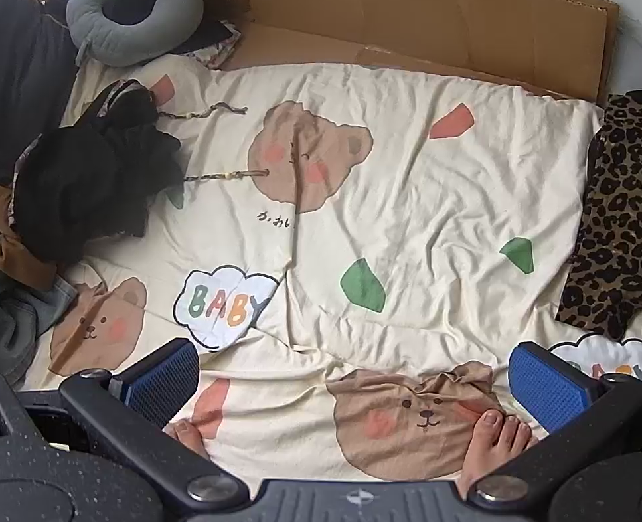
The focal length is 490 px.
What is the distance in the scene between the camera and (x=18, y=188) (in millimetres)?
709

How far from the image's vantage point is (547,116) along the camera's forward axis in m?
0.654

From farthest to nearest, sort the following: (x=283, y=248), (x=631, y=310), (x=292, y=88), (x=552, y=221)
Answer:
(x=292, y=88)
(x=283, y=248)
(x=552, y=221)
(x=631, y=310)

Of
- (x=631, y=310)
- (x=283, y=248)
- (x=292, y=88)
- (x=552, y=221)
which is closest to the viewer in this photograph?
(x=631, y=310)

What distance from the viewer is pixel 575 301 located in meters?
0.537

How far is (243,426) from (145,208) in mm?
402

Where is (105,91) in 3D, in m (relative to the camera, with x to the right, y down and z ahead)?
(-0.419, -0.312, 0.838)

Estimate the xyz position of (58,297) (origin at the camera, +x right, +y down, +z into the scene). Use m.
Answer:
(-0.445, 0.067, 0.748)

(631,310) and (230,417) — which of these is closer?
(631,310)

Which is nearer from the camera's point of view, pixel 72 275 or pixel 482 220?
pixel 482 220

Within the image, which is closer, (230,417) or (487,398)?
(487,398)

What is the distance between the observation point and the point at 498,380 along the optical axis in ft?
1.742

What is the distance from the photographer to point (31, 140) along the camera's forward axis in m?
0.864

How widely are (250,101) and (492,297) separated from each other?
537 millimetres

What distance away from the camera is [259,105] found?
829 mm

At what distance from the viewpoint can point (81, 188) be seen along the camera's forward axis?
707 mm

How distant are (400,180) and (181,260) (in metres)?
0.349

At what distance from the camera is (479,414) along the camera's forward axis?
52.7 centimetres

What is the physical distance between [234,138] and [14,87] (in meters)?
0.486

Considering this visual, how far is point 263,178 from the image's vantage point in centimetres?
76.0

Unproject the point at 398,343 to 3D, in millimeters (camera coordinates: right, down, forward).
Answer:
(93, 101, 593)

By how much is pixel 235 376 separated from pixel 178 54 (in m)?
0.636

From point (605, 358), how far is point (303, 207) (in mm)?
460
